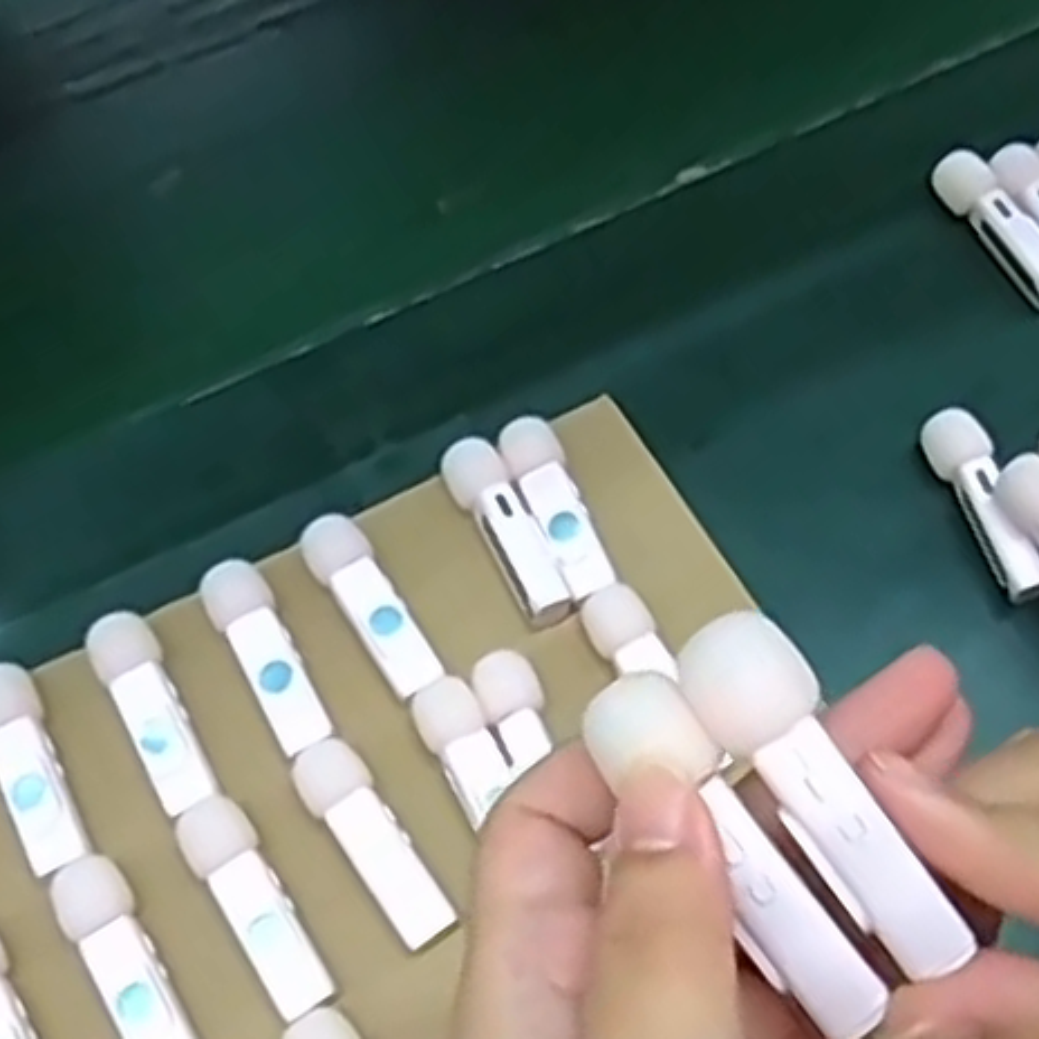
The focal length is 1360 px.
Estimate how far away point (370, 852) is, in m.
0.376
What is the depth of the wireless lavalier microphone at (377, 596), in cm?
41.4
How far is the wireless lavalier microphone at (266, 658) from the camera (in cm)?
40.5
